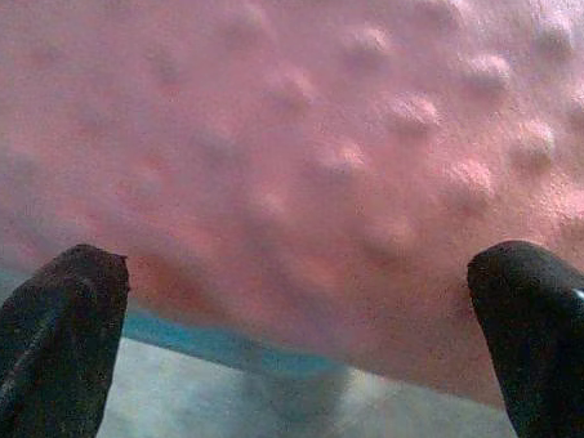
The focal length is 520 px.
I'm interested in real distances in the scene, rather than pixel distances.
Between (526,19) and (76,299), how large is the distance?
0.355 ft

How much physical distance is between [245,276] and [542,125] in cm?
7.0

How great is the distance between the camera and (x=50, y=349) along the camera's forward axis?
64 millimetres

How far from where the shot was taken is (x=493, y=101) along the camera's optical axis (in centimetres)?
11.2

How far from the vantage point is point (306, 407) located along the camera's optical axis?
1.334 feet

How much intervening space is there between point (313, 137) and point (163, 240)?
0.038 m

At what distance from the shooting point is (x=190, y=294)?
0.362ft

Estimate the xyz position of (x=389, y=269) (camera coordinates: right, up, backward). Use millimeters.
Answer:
(19, -10, -105)

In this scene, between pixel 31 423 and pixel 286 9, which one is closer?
pixel 31 423

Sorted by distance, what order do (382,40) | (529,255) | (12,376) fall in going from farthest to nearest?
1. (382,40)
2. (529,255)
3. (12,376)

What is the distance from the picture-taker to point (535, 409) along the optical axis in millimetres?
81

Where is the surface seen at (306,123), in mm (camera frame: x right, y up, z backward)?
(3, 19, -106)

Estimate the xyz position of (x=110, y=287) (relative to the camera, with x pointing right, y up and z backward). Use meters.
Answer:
(-0.031, -0.012, -0.086)

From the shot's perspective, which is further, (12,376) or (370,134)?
(370,134)

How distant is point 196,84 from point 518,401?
84 mm

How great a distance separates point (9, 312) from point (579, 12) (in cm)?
13.1

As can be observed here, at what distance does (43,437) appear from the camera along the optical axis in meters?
0.063

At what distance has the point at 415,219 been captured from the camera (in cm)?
10.4

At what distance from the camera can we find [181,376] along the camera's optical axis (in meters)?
0.416

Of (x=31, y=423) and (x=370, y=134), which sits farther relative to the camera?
(x=370, y=134)

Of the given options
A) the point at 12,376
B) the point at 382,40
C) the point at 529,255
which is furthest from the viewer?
the point at 382,40

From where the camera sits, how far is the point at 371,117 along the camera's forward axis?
0.349 feet

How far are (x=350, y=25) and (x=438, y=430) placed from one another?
0.371 metres
